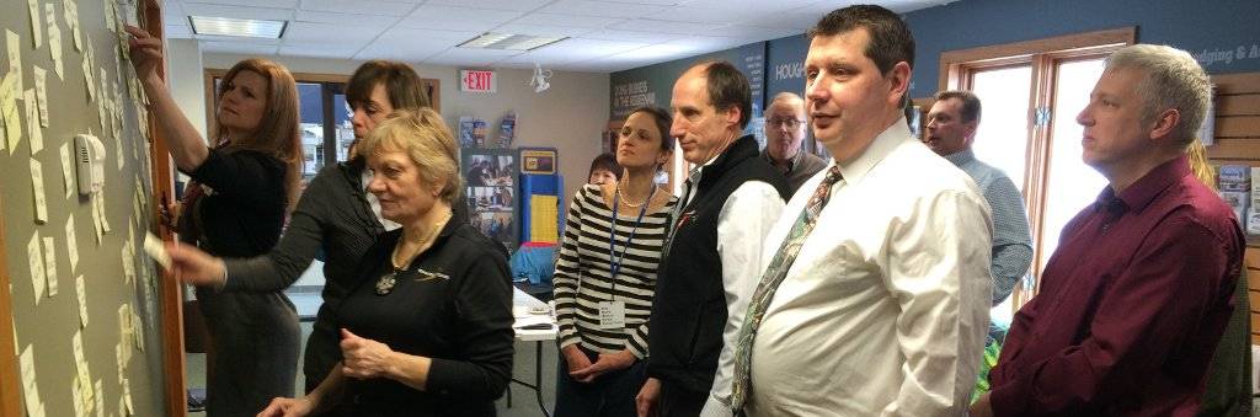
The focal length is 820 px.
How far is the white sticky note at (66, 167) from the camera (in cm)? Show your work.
Edge pixels: (63, 143), (71, 197)
Actual size ≈ 7.0 cm
Size in the image = √((71 - 63)² + (197 - 143)²) = 55 px
Depth = focal length × actual size / size in the image = 820 × 7.0 / 55 = 104.4 cm
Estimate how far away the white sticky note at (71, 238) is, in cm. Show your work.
Edge pixels: (70, 214), (75, 268)
Actual size ≈ 7.0 cm
Size in the image = √((75 - 70)² + (268 - 214)²) = 54 px
Depth = focal length × actual size / size in the image = 820 × 7.0 / 54 = 106.3 cm
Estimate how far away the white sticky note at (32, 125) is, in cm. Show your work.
Edge pixels: (27, 90), (38, 153)
Actual size ≈ 7.0 cm
Size in the image = √((38 - 27)² + (153 - 90)²) = 64 px
Depth = focal length × actual size / size in the image = 820 × 7.0 / 64 = 89.7 cm
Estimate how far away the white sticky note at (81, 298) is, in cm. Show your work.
Edge pixels: (79, 275), (84, 328)
Actual size ≈ 7.0 cm
Size in the image = √((84 - 79)² + (328 - 275)²) = 53 px
Depth = focal length × actual size / size in the image = 820 × 7.0 / 53 = 108.3 cm
